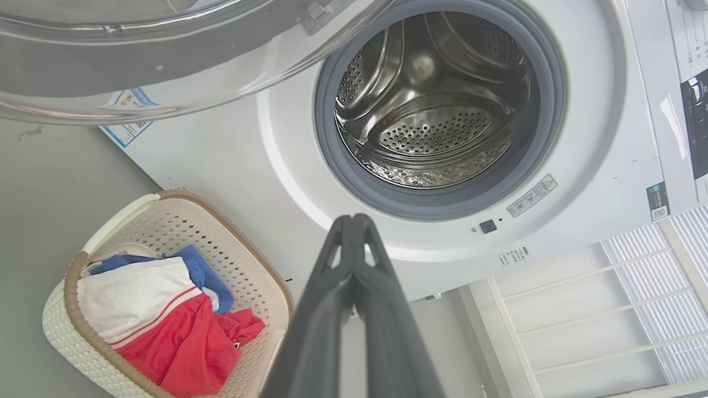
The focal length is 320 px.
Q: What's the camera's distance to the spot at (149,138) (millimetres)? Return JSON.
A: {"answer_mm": 520}
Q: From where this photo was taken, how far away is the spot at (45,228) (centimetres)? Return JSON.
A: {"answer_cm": 43.5}
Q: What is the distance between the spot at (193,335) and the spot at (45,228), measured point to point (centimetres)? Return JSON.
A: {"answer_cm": 25.0}
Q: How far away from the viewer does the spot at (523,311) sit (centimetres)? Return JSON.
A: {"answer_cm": 175.6}
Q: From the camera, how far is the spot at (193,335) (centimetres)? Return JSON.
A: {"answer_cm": 42.8}
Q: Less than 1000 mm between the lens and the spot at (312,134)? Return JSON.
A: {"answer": true}
